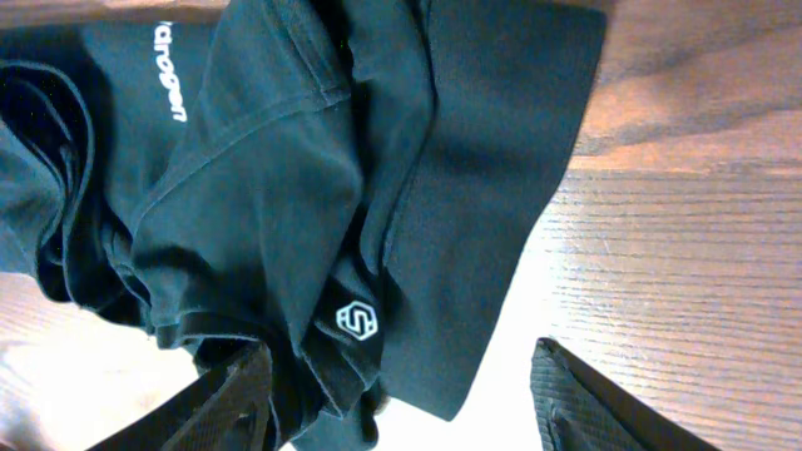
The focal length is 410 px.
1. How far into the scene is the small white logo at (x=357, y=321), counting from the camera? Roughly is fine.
around 18 cm
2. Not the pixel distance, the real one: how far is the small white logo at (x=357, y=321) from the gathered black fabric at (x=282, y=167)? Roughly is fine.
around 8 cm
